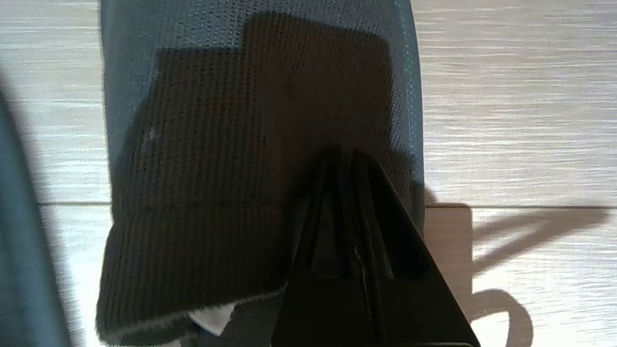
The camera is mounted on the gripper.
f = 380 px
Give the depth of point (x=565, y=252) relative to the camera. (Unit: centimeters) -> 14.8 cm
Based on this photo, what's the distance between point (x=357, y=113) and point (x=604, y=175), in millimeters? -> 106 mm
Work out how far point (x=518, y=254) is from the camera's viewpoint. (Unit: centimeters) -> 14.7 cm
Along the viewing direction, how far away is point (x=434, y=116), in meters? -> 0.144 m
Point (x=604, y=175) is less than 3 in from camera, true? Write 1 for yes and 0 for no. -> 0
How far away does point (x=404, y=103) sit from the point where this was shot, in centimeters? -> 13.2 cm
